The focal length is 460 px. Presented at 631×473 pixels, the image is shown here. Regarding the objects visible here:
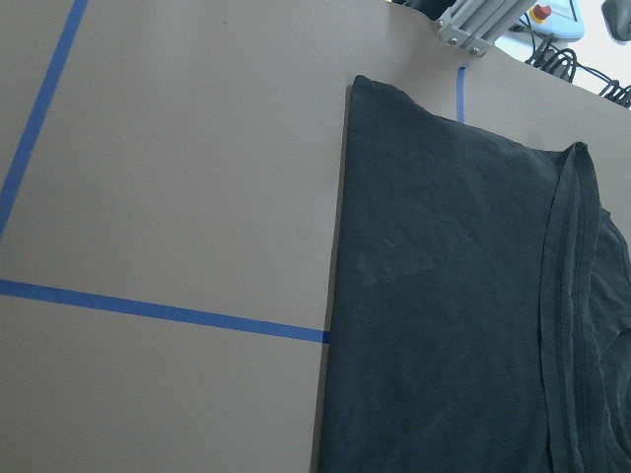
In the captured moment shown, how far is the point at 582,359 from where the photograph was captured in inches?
18.70

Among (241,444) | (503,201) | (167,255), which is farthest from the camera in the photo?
(503,201)

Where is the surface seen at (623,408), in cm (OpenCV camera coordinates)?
(31.7, 17.4, 46.9)

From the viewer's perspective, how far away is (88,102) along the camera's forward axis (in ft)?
1.200

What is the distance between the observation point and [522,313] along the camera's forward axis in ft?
1.536

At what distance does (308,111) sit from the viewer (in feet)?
1.462

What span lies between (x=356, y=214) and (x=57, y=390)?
0.270 meters

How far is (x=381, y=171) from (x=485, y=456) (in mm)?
274

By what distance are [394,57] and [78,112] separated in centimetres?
33.5

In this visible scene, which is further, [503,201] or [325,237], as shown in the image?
[503,201]

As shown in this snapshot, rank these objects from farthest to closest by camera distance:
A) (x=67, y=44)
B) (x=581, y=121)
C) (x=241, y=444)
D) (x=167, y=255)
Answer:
(x=581, y=121) > (x=67, y=44) > (x=167, y=255) > (x=241, y=444)

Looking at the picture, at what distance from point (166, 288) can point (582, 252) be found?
0.461 m

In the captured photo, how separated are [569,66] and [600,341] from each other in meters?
0.439

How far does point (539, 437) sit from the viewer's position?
0.427m

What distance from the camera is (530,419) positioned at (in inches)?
16.92

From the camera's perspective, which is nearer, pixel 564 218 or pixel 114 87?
pixel 114 87

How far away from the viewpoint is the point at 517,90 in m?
0.586

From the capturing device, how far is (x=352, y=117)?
458 millimetres

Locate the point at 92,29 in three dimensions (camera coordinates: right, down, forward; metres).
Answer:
(-0.190, -0.178, 0.387)

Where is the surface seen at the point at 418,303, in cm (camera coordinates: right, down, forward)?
(9.4, 5.9, 42.3)

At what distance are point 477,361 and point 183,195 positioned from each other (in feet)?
0.993

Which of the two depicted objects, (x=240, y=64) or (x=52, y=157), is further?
(x=240, y=64)

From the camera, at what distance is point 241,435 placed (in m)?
0.329
